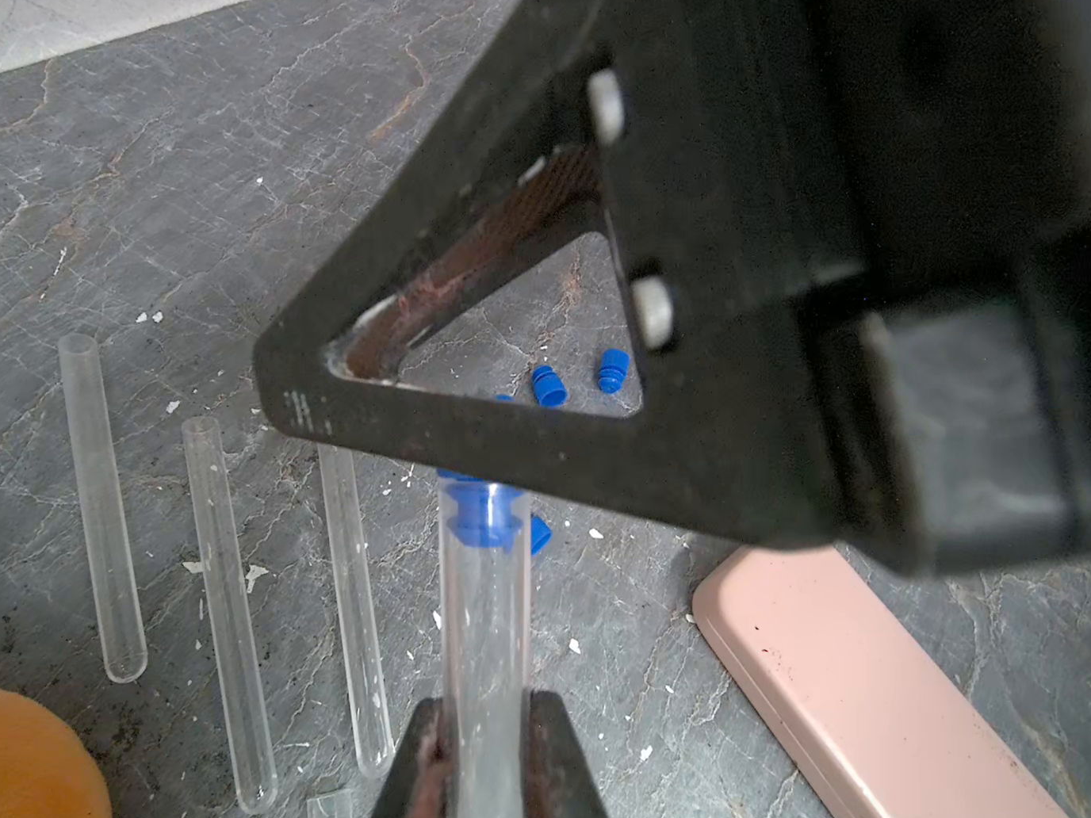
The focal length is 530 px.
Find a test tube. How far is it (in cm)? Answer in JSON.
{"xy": [249, 741], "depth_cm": 20.3}
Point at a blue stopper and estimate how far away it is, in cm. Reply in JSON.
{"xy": [550, 384], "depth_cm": 28.6}
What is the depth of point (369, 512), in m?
0.25
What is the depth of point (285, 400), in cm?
9.0
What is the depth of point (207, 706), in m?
0.21
